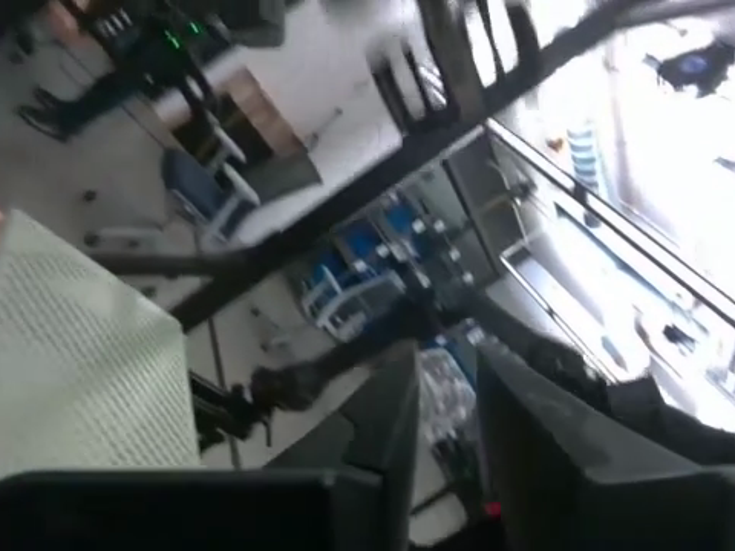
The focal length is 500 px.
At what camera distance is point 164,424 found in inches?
18.74

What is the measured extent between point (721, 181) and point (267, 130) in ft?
13.155

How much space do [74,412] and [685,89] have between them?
282.6 centimetres

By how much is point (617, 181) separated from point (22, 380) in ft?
12.146

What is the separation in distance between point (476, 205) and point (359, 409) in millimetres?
5447

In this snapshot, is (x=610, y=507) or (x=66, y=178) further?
(x=66, y=178)

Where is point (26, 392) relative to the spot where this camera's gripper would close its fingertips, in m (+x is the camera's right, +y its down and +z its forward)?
(-0.258, 0.063, 0.257)

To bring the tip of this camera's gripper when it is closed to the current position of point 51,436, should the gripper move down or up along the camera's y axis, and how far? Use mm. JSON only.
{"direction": "down", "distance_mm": 92}

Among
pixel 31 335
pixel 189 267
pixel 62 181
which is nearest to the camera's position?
pixel 31 335

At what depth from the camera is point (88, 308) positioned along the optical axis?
493 millimetres

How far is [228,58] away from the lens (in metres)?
4.816

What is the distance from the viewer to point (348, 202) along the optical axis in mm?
641

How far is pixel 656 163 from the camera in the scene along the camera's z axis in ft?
9.948

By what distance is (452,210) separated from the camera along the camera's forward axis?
5372mm

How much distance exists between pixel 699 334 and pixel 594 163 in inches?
57.20

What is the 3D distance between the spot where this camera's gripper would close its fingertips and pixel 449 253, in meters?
5.384

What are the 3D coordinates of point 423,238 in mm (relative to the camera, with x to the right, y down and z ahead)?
(617, -407, 5385)

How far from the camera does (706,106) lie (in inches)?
95.45

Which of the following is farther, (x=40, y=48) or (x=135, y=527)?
(x=40, y=48)

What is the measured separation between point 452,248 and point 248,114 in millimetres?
2502

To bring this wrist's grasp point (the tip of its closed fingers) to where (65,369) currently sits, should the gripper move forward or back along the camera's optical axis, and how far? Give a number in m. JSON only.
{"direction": "forward", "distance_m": 0.304}

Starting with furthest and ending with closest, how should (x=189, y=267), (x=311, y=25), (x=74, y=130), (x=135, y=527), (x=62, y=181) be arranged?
(x=311, y=25) > (x=74, y=130) > (x=62, y=181) > (x=189, y=267) > (x=135, y=527)

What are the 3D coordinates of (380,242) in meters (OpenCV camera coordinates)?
(0.152, -0.354, 5.383)

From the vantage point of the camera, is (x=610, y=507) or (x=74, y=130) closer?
(x=610, y=507)

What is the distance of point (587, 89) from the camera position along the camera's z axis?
3.178 m

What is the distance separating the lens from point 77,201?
8.785 ft

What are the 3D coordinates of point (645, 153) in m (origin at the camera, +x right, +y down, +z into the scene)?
(1.816, -0.796, 3.099)
